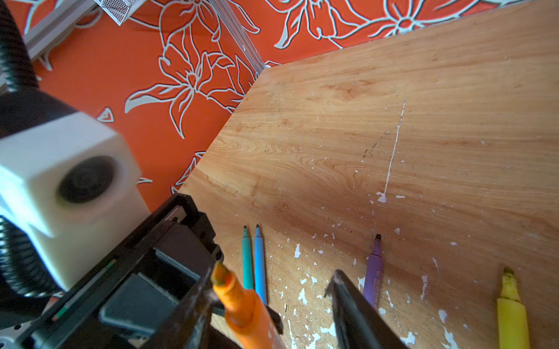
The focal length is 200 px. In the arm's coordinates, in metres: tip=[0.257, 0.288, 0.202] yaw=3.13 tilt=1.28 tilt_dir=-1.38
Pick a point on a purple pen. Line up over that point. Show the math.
Purple pen: at (374, 272)
Spot straight below the gripper: (369, 323)
Offset right in the image ~ 0.023 m
Offset up in the image ~ 0.041 m
Image right, in the arm's axes = (cos(yaw), sin(yaw)) = (cos(3.13), sin(3.13)) = (-1.000, 0.012)
Image up, in the arm's axes = (-sin(yaw), cos(yaw)) = (-0.012, -1.000)
Move = offset right * image right + offset up * image up = 0.023 * (-1.000, 0.012) + 0.041 * (-0.012, -1.000) = (-0.023, -0.041) m
New position = tip + move = (0.257, 0.288) + (-0.023, -0.041) = (0.234, 0.247) m
Distance to move = sqrt((-0.023)**2 + (-0.041)**2) = 0.047 m
Already lined up (within 0.02 m)? 0.047 >= 0.02, so no
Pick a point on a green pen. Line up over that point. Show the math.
Green pen: at (247, 262)
Spot straight below the gripper: (369, 323)
Offset right in the image ~ -0.163 m
Offset up in the image ~ 0.087 m
Image right, in the arm's axes = (cos(yaw), sin(yaw)) = (cos(3.13), sin(3.13)) = (-1.000, 0.012)
Image up, in the arm's axes = (-sin(yaw), cos(yaw)) = (-0.012, -1.000)
Move = offset right * image right + offset up * image up = -0.163 * (-1.000, 0.012) + 0.087 * (-0.012, -1.000) = (0.162, -0.089) m
New position = tip + move = (0.257, 0.288) + (0.162, -0.089) = (0.419, 0.199) m
Distance to move = sqrt(0.162**2 + (-0.089)**2) = 0.185 m
Already lined up (within 0.02 m)? 0.185 >= 0.02, so no
